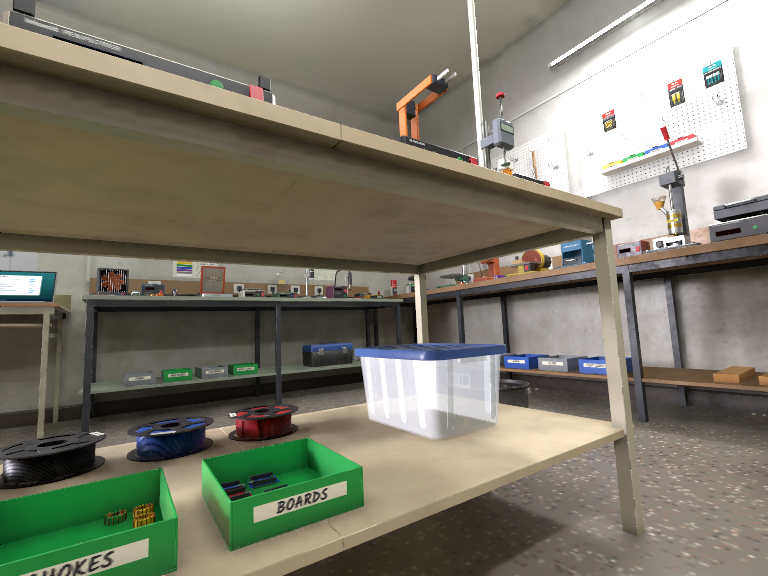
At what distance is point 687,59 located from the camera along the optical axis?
233.1 centimetres

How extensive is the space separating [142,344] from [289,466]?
8.877 ft

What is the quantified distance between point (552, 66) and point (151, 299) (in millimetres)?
3412

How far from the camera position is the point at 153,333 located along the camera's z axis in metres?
2.953

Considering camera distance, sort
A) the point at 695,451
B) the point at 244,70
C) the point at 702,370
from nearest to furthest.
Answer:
1. the point at 695,451
2. the point at 702,370
3. the point at 244,70

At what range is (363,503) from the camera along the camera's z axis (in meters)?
0.600

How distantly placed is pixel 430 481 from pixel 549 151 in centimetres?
302.9

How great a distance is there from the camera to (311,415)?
1.277 metres

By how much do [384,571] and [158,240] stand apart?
1.001 metres

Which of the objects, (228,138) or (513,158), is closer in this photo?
(228,138)

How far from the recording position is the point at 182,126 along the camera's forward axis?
0.456m

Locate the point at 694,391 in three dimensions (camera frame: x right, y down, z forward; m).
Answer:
(1.823, 0.608, 2.250)

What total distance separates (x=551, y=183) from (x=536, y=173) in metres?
0.163

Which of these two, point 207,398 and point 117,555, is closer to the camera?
point 117,555

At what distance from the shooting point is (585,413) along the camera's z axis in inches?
86.13

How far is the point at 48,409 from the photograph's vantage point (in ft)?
8.392

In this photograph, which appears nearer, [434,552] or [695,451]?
[434,552]

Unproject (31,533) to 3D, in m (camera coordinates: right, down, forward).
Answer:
(-0.500, 0.348, 0.544)

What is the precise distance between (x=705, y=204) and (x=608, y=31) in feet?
4.660

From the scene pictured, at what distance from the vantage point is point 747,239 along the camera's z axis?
1625 mm

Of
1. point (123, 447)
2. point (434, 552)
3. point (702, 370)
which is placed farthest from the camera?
point (702, 370)

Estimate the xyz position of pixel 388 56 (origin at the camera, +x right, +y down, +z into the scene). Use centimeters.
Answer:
(4.1, -211.4, 349.9)

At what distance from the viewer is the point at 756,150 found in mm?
2065
